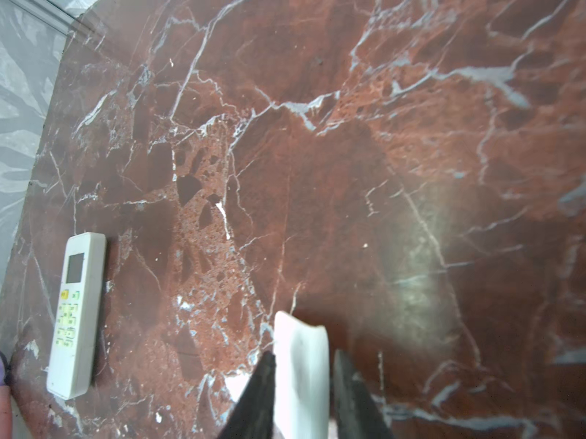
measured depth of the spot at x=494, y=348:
81 millimeters
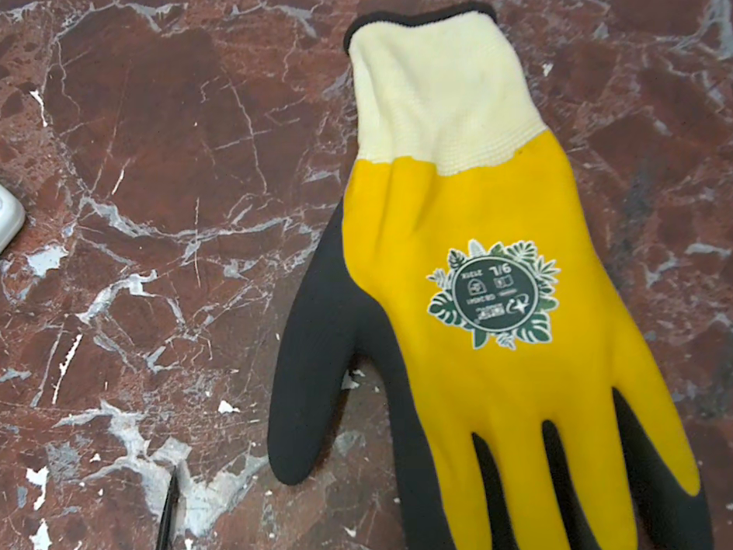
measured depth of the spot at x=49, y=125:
266 millimeters
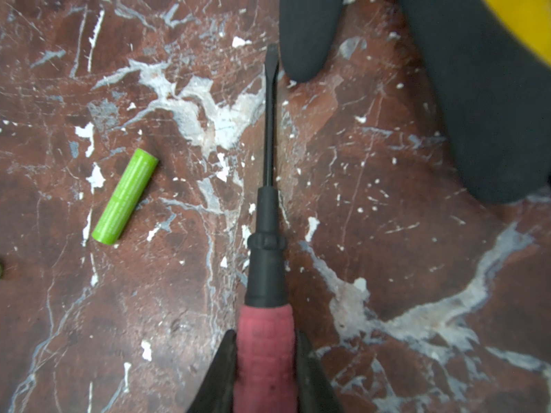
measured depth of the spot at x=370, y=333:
97 millimeters
